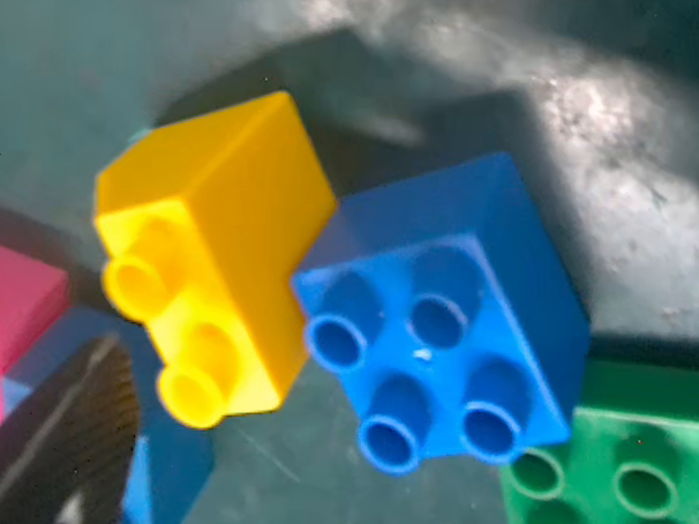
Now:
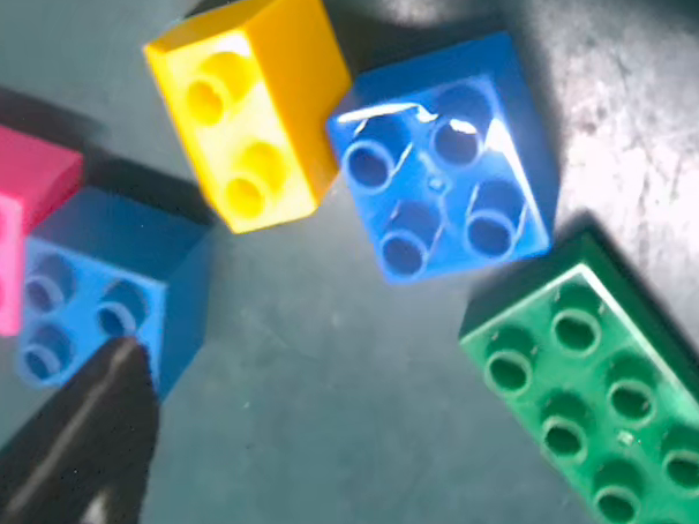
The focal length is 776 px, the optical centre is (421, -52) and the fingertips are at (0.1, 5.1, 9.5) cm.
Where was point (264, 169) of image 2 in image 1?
[212, 361]
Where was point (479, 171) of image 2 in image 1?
[470, 354]
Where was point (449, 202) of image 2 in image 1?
[443, 378]
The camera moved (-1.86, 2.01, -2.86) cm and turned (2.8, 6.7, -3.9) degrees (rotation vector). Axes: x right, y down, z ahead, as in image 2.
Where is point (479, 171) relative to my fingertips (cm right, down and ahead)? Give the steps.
Match in image 1: (470, 354)
Lens distortion: small
Corrected for the turn = (470, 354) rotated by (-2.8, -6.7, 3.9) degrees = (349, 404)
Parallax in y = 404 - 171 = 233 px
Pixels from centre = 404 - (-52) = 456 px
Depth = (focal length * move down - pixels from centre * move ahead) / parallax = (776 * 2.01 - 456 * (-2.86)) / 233 = (1559.76 - (-1304.16)) / 233 = 2863.92 / 233 = 12.3 cm
Right of the camera ≈ 0.9 cm
Down from the camera ≈ 3.3 cm
Offset = (right, down, depth) - fingertips = (0.9, 3.3, 12.3) - (0.1, 5.1, 9.5) = (0.8, -1.8, 2.8) cm
Is that point where the fingertips would close? no
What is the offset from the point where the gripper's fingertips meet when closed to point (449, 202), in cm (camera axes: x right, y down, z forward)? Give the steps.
Match in image 1: (443, 378)
Lens distortion: small
Corrected for the turn = (443, 378) rotated by (-2.8, -6.7, 3.9) degrees = (320, 429)
Parallax in y = 429 - 202 = 227 px
Pixels from centre = 429 - (-52) = 481 px
Depth = (focal length * move down - pixels from centre * move ahead) / parallax = (776 * 2.01 - 481 * (-2.86)) / 227 = (1559.76 - (-1375.66)) / 227 = 2935.42 / 227 = 12.9 cm
Right of the camera ≈ 0.5 cm
Down from the camera ≈ 4.0 cm
Offset = (right, down, depth) - fingertips = (0.5, 4.0, 12.9) - (0.1, 5.1, 9.5) = (0.4, -1.1, 3.4) cm
Is that point where the fingertips would close? no
